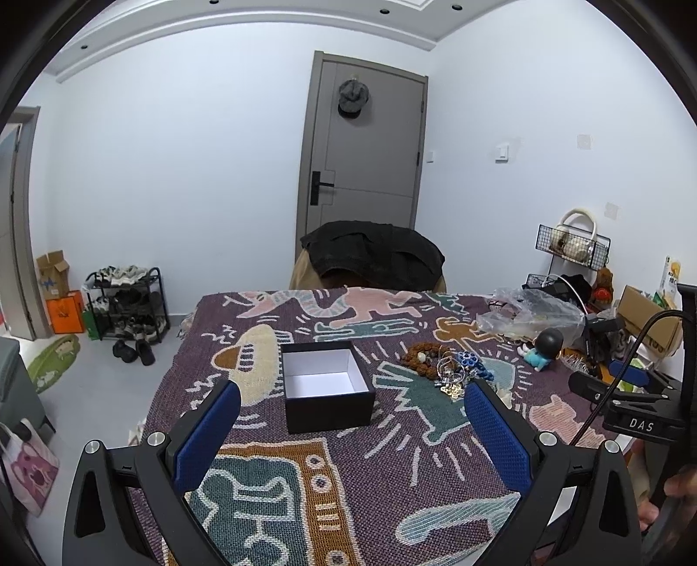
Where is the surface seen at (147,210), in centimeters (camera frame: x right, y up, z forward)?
(-138.4, 63.2, 136.2)

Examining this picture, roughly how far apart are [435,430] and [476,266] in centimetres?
123.0

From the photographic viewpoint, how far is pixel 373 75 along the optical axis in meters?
1.381

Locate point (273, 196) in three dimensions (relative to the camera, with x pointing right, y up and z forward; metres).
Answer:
(-0.508, 0.701, 1.611)

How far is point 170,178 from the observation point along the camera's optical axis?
133.7cm

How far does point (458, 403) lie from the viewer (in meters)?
0.356

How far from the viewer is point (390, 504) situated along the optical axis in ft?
0.688

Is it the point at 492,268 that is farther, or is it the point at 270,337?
the point at 492,268

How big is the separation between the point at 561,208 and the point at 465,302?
63.3 cm

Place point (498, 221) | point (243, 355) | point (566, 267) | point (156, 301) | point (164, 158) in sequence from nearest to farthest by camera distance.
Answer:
point (243, 355)
point (566, 267)
point (498, 221)
point (164, 158)
point (156, 301)

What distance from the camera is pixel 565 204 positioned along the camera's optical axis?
0.747 metres

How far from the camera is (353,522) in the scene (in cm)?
18.9

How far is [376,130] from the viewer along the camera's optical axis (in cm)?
158.6

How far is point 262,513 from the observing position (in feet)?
0.603

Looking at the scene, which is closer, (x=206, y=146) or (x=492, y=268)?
(x=492, y=268)

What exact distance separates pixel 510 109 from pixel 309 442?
151.9cm

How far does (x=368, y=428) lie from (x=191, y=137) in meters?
1.891

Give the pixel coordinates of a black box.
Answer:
(328,389)
